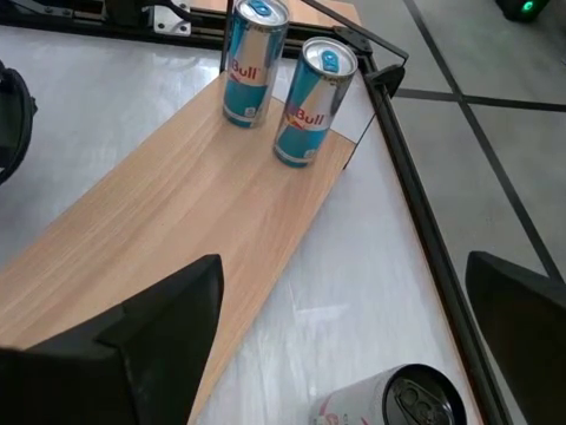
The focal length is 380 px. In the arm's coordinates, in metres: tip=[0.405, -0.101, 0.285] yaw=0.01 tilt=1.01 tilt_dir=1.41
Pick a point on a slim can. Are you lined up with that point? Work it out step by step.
Slim can: pixel (250, 47)
Where the gripper would land if lowered vertically: (230, 419)
Gap right in the picture ≈ -0.033 m, ignoring height (the point only appears right of the landing spot because of the viewpoint)
Gap up in the picture ≈ 0.288 m
Picture right, in the arm's axes = (cos(yaw), sin(yaw)) = (cos(0.01), sin(0.01)) = (1.000, 0.010)
Picture up, in the arm's axes = (-sin(yaw), cos(yaw)) = (-0.010, 1.000)
Move = gap right · picture right + gap up · picture up = -0.033 · (1.000, 0.010) + 0.288 · (-0.010, 1.000) = (-0.036, 0.288) m
New position = tip + move = (0.405, -0.101) + (-0.036, 0.288) = (0.369, 0.187) m
Distance to move = √((-0.036)² + 0.288²) = 0.290 m
Lined up (within 0.02 m)? 0.290 ≥ 0.02, so no
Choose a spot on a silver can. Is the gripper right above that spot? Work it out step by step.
Silver can: pixel (407, 396)
Where the gripper would land if lowered vertically: (230, 419)
Gap right in the picture ≈ 0.091 m
Gap up in the picture ≈ -0.004 m
Picture right, in the arm's axes = (cos(yaw), sin(yaw)) = (cos(0.01), sin(0.01)) = (1.000, 0.010)
Picture up, in the arm's axes = (-sin(yaw), cos(yaw)) = (-0.010, 1.000)
Move = gap right · picture right + gap up · picture up = 0.091 · (1.000, 0.010) + (-0.004) · (-0.010, 1.000) = (0.091, -0.003) m
New position = tip + move = (0.405, -0.101) + (0.091, -0.003) = (0.496, -0.104) m
Distance to move = √(0.091² + (-0.003)²) = 0.091 m
Lined up (within 0.02 m)? 0.091 ≥ 0.02, so no
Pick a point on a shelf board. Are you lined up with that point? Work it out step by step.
Shelf board: pixel (201, 196)
Where the gripper would land if lowered vertically: (230, 419)
Gap right in the picture ≈ -0.058 m
Gap up in the picture ≈ 0.190 m
Picture right, in the arm's axes = (cos(yaw), sin(yaw)) = (cos(0.01), sin(0.01)) = (1.000, 0.010)
Picture up, in the arm's axes = (-sin(yaw), cos(yaw)) = (-0.010, 1.000)
Move = gap right · picture right + gap up · picture up = -0.058 · (1.000, 0.010) + 0.190 · (-0.010, 1.000) = (-0.060, 0.189) m
New position = tip + move = (0.405, -0.101) + (-0.060, 0.189) = (0.345, 0.088) m
Distance to move = √((-0.060)² + 0.189²) = 0.198 m
Lined up (within 0.02 m)? 0.198 ≥ 0.02, so no
